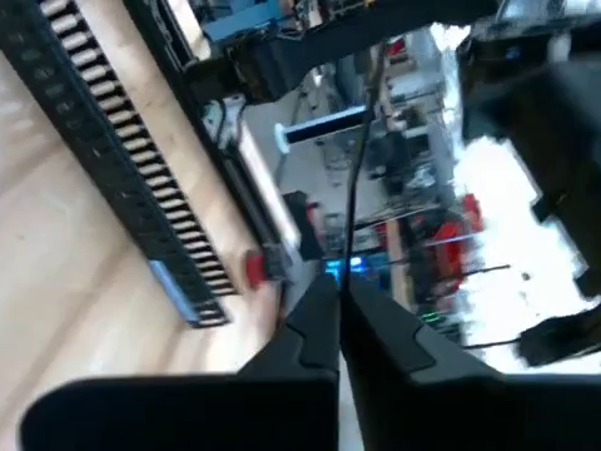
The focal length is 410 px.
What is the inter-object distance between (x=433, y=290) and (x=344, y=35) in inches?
154.18

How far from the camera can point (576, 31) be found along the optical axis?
0.781ft

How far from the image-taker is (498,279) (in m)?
3.942

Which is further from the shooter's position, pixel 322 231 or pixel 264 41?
pixel 322 231

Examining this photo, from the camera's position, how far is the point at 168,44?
0.498 meters

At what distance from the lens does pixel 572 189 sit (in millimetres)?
199

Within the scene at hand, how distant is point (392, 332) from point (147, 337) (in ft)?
1.191

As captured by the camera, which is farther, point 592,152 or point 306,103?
point 306,103

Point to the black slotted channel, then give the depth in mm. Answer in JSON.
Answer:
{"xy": [93, 138], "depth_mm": 340}

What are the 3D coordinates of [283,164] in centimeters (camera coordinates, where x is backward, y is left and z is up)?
(-378.6, 15.7, 56.7)

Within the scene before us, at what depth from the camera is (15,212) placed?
0.931 ft

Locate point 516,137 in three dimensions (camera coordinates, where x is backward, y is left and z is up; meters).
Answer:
(-0.229, -0.123, 0.050)

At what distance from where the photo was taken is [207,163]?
0.570m

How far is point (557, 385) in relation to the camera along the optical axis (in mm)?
35

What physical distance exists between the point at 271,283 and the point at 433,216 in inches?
153.62

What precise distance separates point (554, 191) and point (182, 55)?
0.472m

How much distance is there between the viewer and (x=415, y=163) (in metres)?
4.534
